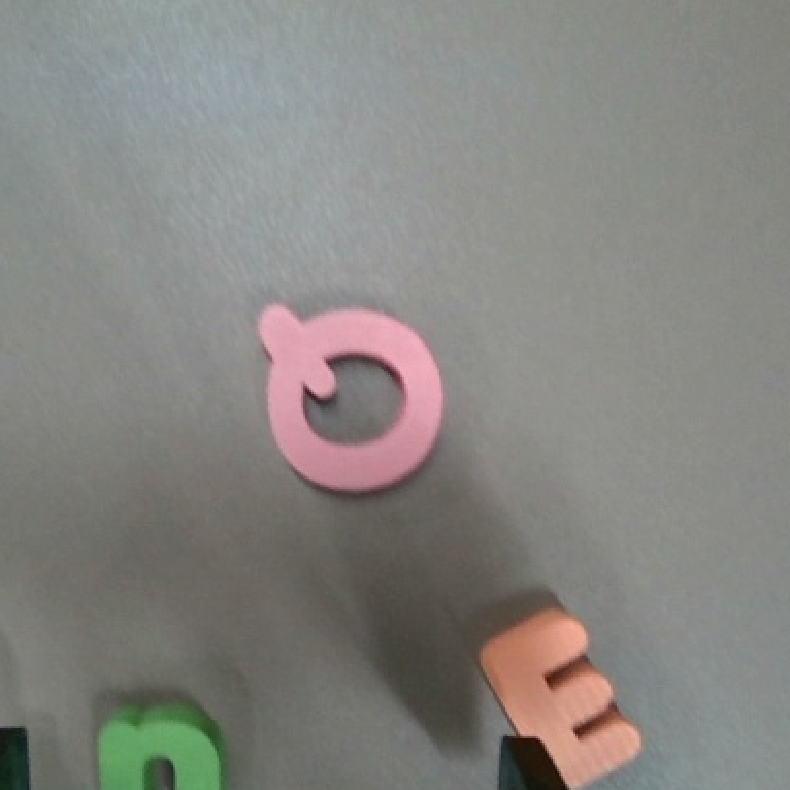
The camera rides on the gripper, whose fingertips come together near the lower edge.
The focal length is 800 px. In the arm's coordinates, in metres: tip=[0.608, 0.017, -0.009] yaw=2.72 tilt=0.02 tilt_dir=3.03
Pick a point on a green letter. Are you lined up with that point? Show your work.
Green letter: at (178, 735)
Where the gripper would land: (265, 773)
Error right in the picture ≈ -0.016 m
Error up in the picture ≈ 0.013 m
Picture right, in the arm's axes = (cos(yaw), sin(yaw)) = (cos(2.72), sin(2.72)) = (-0.912, 0.409)
Picture up, in the arm's axes = (-sin(yaw), cos(yaw)) = (-0.409, -0.912)
Move = error right × picture right + error up × picture up = -0.016 × (-0.912, 0.409) + 0.013 × (-0.409, -0.912) = (0.009, -0.018) m
New position = tip + move = (0.608, 0.017) + (0.009, -0.018) = (0.617, -0.001) m
Distance to move = √(0.009² + (-0.018)²) = 0.02012 m
Lined up (within 0.02 m)? 0.02012 ≥ 0.02, so no
